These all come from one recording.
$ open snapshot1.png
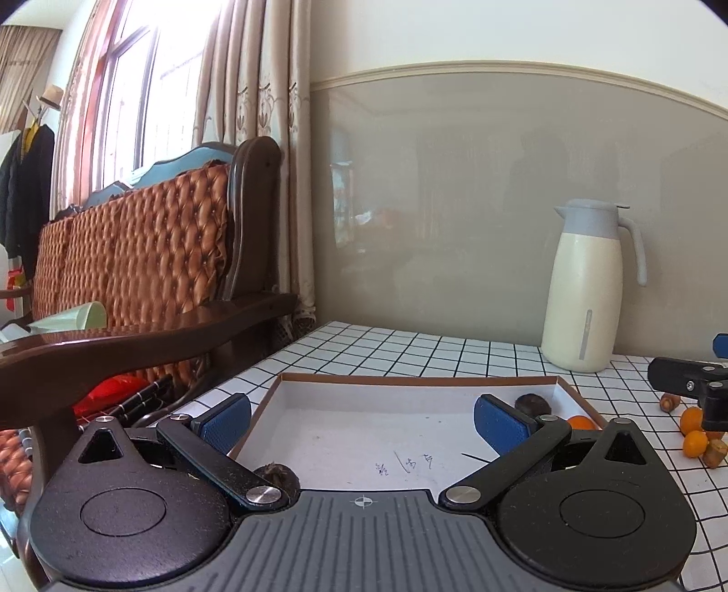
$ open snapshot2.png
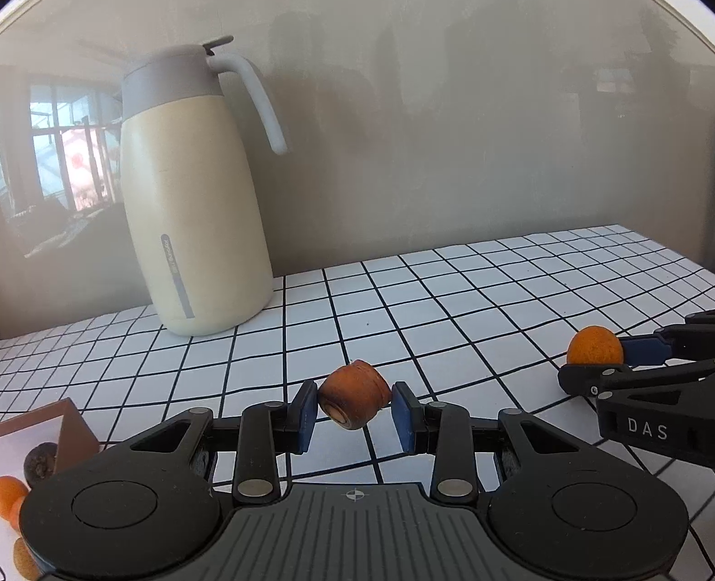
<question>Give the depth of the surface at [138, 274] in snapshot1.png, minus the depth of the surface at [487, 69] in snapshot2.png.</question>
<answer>32.7 centimetres</answer>
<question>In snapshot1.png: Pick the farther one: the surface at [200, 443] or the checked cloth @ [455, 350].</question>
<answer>the checked cloth @ [455, 350]</answer>
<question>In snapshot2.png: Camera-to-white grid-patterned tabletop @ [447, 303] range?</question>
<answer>30.8 centimetres</answer>
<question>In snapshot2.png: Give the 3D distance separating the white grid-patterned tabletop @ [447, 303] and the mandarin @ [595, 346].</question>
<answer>15.7 centimetres</answer>
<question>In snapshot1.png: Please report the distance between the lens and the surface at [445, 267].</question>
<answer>65.7 centimetres</answer>
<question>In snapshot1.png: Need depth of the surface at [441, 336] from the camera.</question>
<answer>64.3 centimetres</answer>
